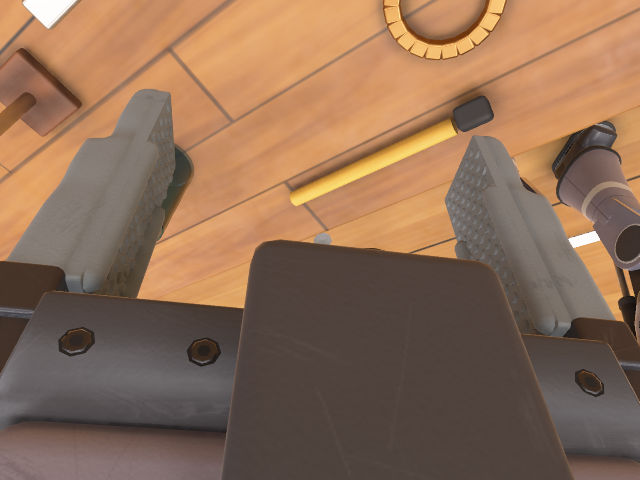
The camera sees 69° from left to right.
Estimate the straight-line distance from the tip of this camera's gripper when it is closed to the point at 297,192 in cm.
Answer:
43.3

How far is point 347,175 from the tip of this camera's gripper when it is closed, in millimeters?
399

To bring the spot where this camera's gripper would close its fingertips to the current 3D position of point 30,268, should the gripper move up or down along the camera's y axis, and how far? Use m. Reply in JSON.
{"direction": "down", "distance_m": 0.035}

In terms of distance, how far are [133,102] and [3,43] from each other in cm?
50.8

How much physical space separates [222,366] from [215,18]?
0.465 meters

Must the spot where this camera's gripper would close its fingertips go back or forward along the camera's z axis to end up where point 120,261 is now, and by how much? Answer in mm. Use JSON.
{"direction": "back", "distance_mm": 48}

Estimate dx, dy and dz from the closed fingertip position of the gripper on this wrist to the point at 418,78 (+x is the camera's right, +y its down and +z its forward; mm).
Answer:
(100, -134, 319)

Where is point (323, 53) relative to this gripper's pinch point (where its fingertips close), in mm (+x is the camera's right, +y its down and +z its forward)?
(3, -157, 314)

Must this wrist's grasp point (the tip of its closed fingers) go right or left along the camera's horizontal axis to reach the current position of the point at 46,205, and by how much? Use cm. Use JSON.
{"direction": "left", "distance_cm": 5.7}

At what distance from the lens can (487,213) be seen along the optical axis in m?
0.134

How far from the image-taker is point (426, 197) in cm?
152.4

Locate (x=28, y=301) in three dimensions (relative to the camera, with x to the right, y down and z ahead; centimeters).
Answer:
(-4.9, 1.0, 7.9)

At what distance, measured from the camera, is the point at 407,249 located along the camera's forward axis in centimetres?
170.7

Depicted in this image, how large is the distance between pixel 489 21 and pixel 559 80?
0.330 feet

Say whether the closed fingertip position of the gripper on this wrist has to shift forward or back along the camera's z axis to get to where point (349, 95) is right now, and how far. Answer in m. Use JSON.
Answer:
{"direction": "forward", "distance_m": 0.342}

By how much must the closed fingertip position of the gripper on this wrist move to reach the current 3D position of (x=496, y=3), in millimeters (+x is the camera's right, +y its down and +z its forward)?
(152, -174, 248)

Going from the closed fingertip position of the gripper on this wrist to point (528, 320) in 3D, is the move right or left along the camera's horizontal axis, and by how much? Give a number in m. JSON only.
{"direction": "right", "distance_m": 0.048}

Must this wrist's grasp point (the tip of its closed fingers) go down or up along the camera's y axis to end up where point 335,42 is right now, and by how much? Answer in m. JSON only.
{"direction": "up", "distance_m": 0.164}

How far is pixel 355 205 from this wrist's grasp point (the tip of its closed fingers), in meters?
0.454

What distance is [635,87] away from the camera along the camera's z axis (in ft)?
1.480
